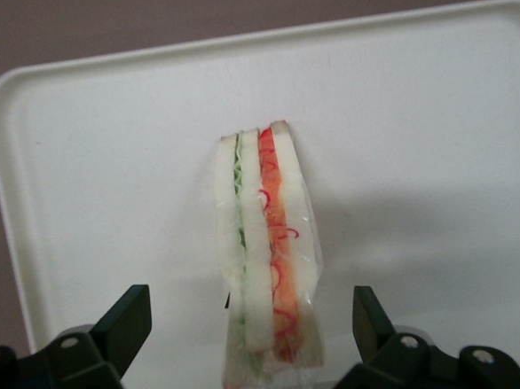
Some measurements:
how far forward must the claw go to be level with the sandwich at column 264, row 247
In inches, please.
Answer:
0.4 in
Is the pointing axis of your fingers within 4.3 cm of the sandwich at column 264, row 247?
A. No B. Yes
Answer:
B. Yes
